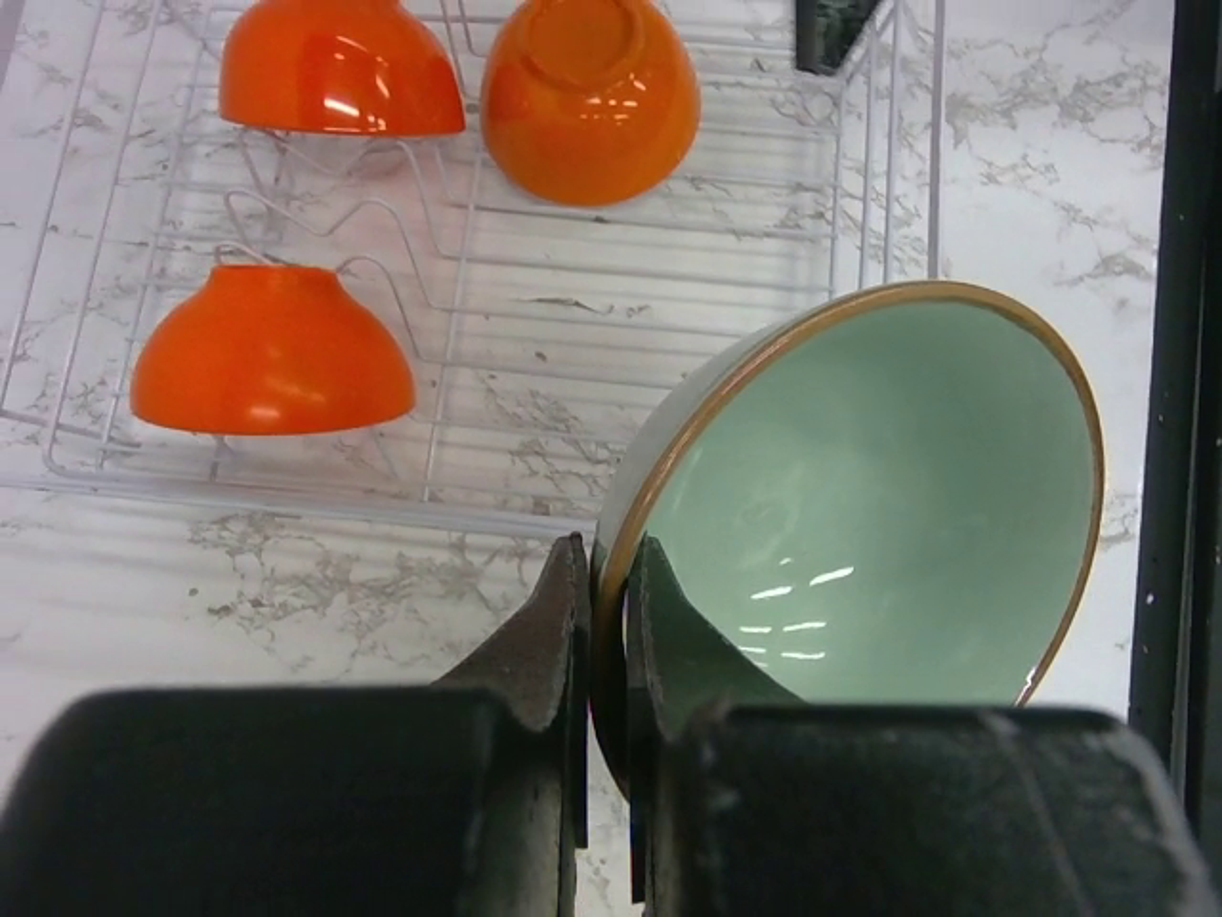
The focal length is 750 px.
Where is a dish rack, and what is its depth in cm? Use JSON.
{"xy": [545, 319], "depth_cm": 40.3}
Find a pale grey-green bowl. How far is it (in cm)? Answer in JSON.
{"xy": [867, 488], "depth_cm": 17.9}
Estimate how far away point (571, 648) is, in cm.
9.2
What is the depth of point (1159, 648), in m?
0.36
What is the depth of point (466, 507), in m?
0.39
